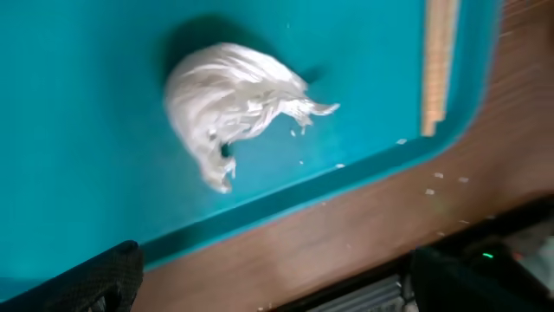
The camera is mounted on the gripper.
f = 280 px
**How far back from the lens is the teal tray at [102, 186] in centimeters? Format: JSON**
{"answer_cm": 20.0}

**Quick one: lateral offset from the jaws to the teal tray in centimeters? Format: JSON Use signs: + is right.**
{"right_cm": -12.5}

